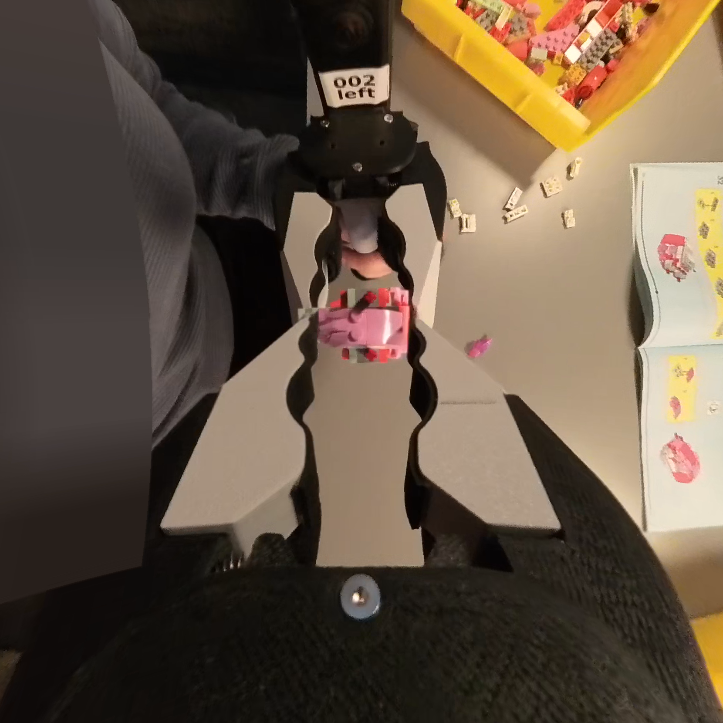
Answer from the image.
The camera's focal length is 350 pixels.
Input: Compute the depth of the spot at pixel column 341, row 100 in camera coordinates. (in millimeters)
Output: Somewhere near 212 mm.
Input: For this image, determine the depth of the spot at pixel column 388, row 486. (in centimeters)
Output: It's 35.3 cm away.
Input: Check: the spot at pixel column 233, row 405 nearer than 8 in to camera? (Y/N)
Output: Y
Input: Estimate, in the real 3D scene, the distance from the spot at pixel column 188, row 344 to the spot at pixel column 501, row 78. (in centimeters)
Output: 36.5 cm or so.
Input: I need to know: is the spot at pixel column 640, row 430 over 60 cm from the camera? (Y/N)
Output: N
